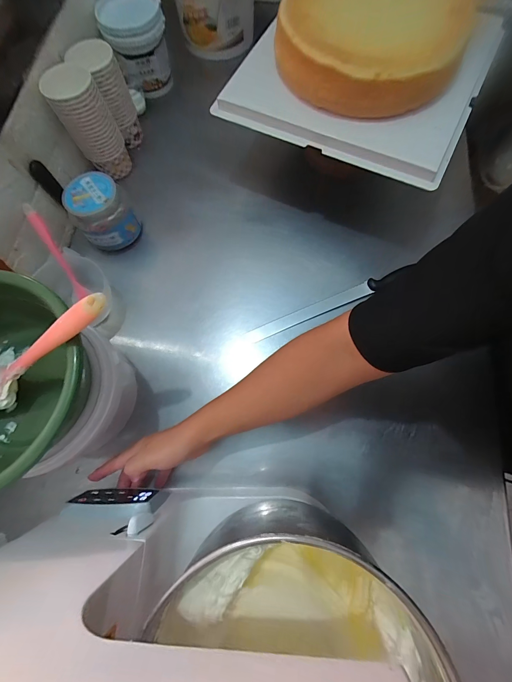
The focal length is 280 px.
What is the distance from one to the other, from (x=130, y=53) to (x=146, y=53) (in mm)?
36

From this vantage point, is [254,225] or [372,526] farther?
[254,225]

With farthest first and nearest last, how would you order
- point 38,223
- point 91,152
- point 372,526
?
point 91,152
point 38,223
point 372,526

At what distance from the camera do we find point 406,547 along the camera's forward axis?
1.277 ft

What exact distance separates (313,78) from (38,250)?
19.68 inches

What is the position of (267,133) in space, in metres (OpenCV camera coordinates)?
(0.017, -0.324, 0.432)

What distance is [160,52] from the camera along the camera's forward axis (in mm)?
553

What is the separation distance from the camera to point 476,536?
0.388 m

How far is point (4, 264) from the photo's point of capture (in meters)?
0.408

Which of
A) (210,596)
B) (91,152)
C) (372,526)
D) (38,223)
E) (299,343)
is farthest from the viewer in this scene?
(91,152)

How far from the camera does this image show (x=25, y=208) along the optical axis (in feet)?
1.410

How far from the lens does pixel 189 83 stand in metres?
0.778

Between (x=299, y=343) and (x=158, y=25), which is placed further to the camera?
(x=158, y=25)

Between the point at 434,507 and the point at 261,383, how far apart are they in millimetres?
327

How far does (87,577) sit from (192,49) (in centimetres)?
98.5

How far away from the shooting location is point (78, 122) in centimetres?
46.0

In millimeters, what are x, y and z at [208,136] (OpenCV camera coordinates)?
(-120, -517, 698)

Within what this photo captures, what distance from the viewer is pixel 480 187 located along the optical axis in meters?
1.197

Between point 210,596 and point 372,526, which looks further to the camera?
point 372,526

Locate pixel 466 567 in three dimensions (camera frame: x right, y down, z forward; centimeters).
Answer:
(28.8, 31.0, 37.8)

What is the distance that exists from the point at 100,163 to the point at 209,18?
38.4 cm

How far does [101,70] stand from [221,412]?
587 mm

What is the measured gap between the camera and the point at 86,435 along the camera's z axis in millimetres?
359
